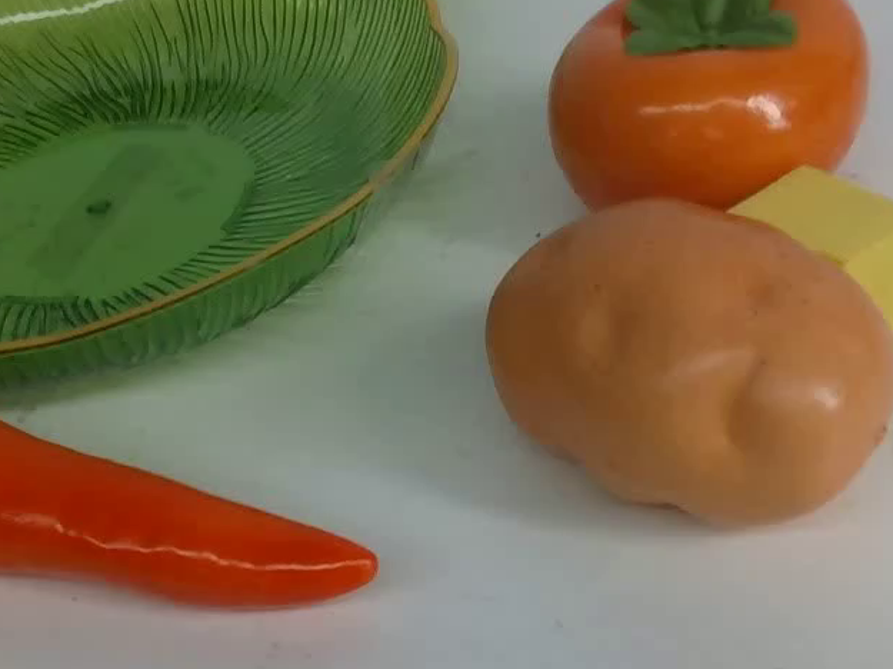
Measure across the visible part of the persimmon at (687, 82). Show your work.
Actual size ~ 8.0 cm
Edge pixels: (552, 82), (867, 82)
Apparent size = 867 - 552 = 315 px
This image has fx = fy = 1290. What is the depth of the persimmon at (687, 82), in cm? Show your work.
Depth = focal length * actual size / apparent size = 1290 * 8.0 / 315 = 32.8 cm
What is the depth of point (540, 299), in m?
0.282
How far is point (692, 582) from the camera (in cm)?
28.3
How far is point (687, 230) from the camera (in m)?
0.274
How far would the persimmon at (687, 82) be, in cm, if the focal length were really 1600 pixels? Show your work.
Depth = focal length * actual size / apparent size = 1600 * 8.0 / 315 = 40.6 cm
